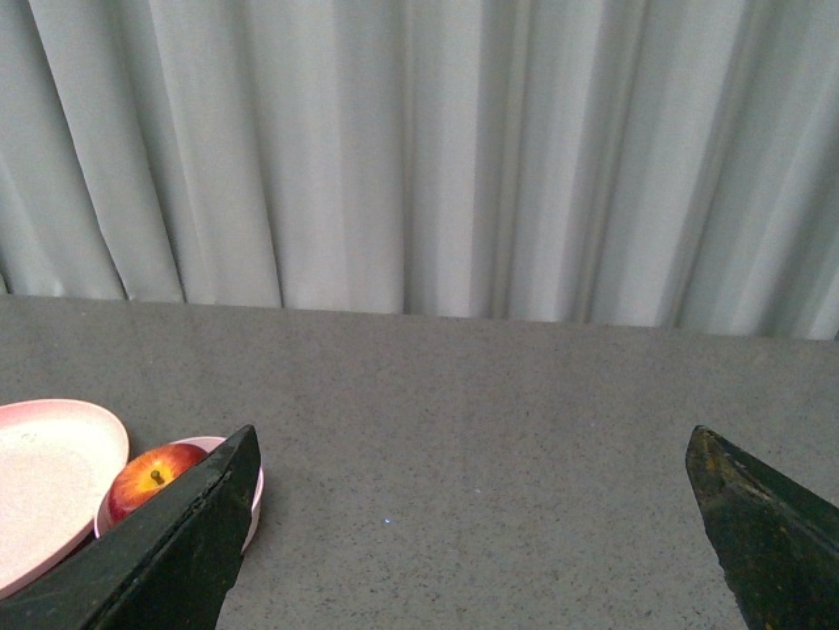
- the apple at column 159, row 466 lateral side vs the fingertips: left
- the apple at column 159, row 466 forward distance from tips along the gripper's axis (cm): 19.3
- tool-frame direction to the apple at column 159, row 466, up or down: down
